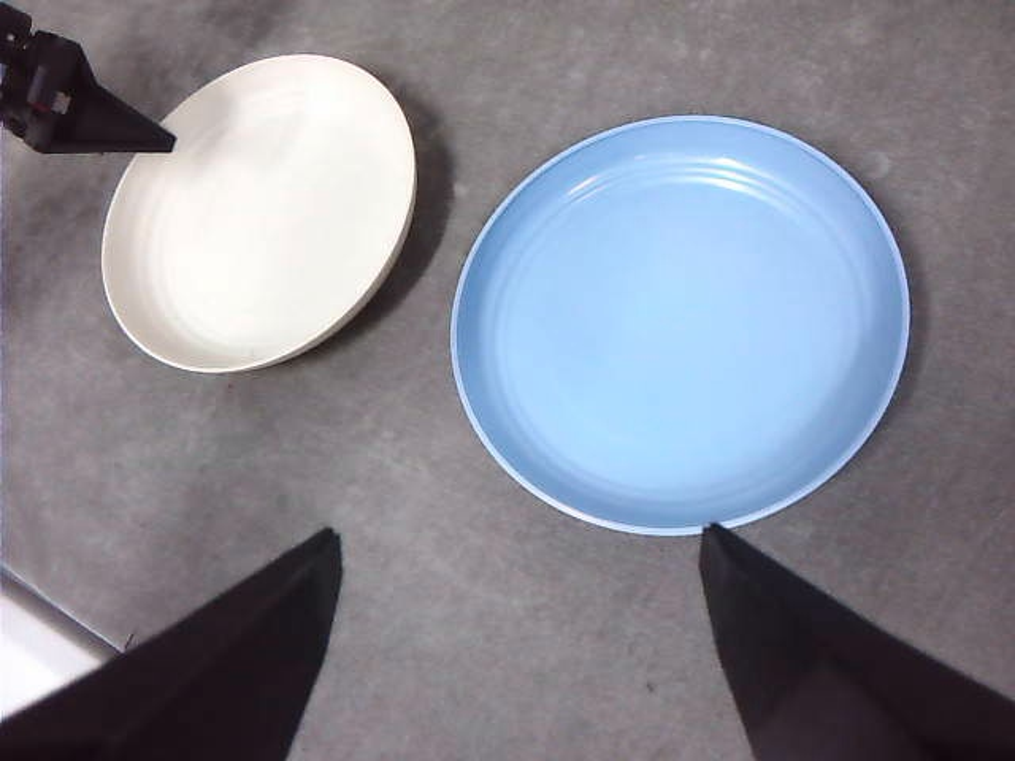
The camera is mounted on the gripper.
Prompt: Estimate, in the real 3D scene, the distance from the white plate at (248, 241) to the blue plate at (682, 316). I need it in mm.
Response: 256 mm

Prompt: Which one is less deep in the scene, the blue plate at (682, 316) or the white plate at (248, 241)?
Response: the blue plate

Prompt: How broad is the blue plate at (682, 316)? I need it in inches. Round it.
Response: 8 in

